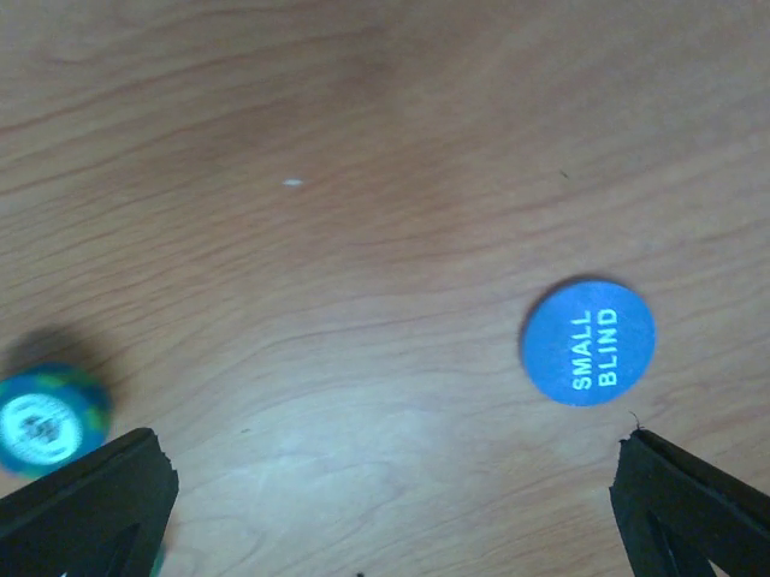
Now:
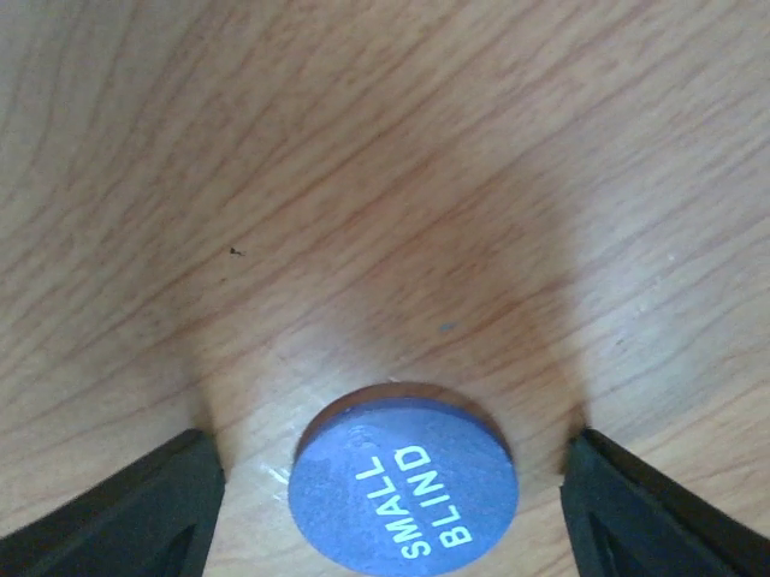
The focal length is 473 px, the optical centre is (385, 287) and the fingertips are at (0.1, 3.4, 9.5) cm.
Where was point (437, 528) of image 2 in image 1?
[600, 369]
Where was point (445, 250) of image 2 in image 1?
[669, 202]
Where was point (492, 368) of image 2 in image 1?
[660, 279]
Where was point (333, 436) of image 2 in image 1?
[569, 293]
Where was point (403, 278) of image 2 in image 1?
[639, 213]
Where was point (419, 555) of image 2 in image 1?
[582, 388]
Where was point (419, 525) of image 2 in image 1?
[592, 365]
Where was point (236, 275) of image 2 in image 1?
[558, 187]
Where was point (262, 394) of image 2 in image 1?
[535, 260]
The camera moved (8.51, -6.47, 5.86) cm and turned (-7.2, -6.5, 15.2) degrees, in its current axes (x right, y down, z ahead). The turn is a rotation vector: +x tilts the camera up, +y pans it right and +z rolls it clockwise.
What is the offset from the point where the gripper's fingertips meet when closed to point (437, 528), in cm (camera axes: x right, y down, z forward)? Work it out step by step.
Match in image 1: (600, 369)
Lens distortion: small
With the camera's turn undone = (600, 369) rotated by (7.2, 6.5, -15.2) degrees = (674, 243)
Shift in y = 243 − 528 = -285 px
Pixels from centre = 243 − 287 = -44 px
Depth = (focal length × move down − pixels from centre × move ahead) ÷ shift = (473 × (-6.47) − (-44) × 5.86) ÷ (-285) = (-3060.31 − (-257.84)) ÷ (-285) = -2802.47 ÷ (-285) = 9.8 cm
Right of the camera = (x − centre x) × depth ÷ focal length = (437 − 385) × 9.8 ÷ 473 = 1.1 cm
Down from the camera = (y − centre y) × depth ÷ focal length = (528 − 287) × 9.8 ÷ 473 = 5.0 cm
From the fingertips = (right, down, depth) − fingertips = (1.1, 5.0, 9.8) − (0.1, 3.4, 9.5) = (1.0, 1.6, 0.3) cm
Between the fingers? maybe
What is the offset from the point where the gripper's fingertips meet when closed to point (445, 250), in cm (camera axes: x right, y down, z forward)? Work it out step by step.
Match in image 1: (669, 202)
Lens distortion: small
With the camera's turn undone = (669, 202) rotated by (7.2, 6.5, -15.2) degrees = (716, 41)
Shift in x = 716 − 445 = 271 px
Pixels from centre = 716 − 385 = 331 px
Depth = (focal length × move right − pixels from centre × move ahead) ÷ shift = (473 × 8.51 − 331 × 5.86) ÷ 271 = (4025.23 − 1939.66) ÷ 271 = 2085.57 ÷ 271 = 7.7 cm
Right of the camera = (x − centre x) × depth ÷ focal length = (445 − 385) × 7.7 ÷ 473 = 1.0 cm
Down from the camera = (y − centre y) × depth ÷ focal length = (250 − 287) × 7.7 ÷ 473 = -0.6 cm
From the fingertips = (right, down, depth) − fingertips = (1.0, -0.6, 7.7) − (0.1, 3.4, 9.5) = (0.9, -4.0, -1.8) cm
Between the fingers? no
